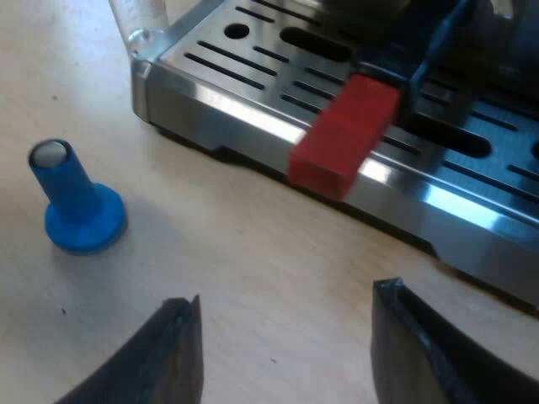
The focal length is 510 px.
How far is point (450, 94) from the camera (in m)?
0.334
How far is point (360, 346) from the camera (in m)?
0.296
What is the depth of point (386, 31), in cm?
20.1
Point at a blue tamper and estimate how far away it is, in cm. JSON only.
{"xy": [76, 206], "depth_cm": 31.6}
